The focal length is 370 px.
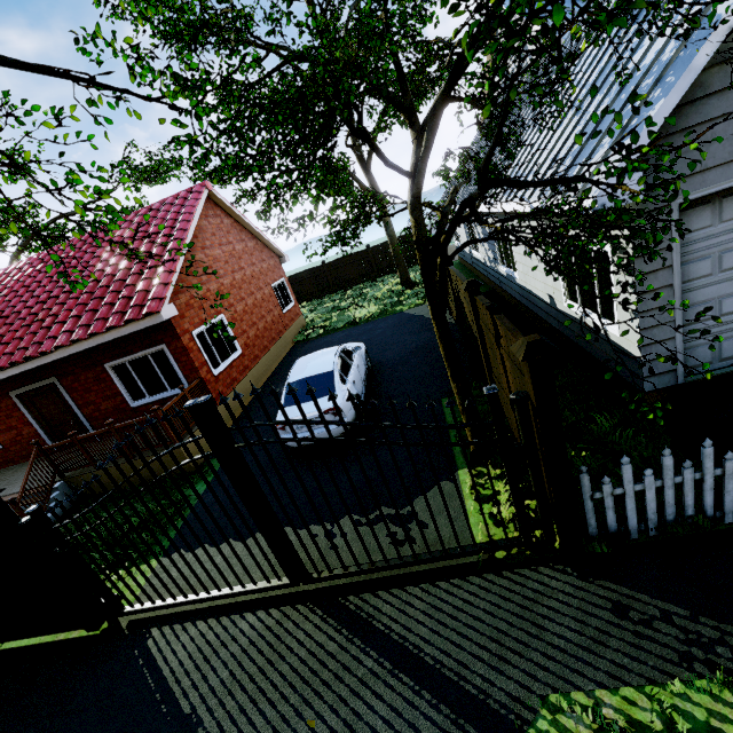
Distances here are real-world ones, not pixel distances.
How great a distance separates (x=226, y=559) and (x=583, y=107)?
28.6 ft

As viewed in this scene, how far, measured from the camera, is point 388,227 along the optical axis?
18.7 meters

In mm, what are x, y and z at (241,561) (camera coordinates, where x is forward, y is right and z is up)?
(4855, -1661, -2587)

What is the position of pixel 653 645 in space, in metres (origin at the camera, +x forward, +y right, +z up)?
(3.21, 2.51, -2.44)

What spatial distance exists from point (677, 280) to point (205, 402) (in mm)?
5929

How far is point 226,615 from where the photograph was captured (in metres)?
4.99

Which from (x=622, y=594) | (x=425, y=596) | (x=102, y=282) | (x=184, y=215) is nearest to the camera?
(x=622, y=594)

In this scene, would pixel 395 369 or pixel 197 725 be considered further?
pixel 395 369

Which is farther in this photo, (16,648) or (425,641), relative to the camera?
(16,648)

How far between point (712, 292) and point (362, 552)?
19.3ft

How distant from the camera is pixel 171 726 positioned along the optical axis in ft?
12.9

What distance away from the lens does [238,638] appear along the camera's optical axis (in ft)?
15.1

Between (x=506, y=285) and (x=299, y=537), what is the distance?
1018 centimetres

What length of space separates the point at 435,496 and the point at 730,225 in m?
5.18

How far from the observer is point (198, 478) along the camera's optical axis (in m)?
8.53

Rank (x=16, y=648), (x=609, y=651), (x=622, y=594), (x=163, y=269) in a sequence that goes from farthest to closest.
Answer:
1. (x=163, y=269)
2. (x=16, y=648)
3. (x=622, y=594)
4. (x=609, y=651)

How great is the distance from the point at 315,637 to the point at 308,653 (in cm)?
17

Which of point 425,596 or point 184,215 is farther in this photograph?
point 184,215

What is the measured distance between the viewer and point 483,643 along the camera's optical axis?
366 cm

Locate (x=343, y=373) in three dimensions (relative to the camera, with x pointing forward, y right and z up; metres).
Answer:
(8.20, -0.53, -0.17)

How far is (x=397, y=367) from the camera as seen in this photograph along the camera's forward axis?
10.4m

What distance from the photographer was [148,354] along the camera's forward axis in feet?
32.6

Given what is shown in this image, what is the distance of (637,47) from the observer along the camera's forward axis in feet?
16.5
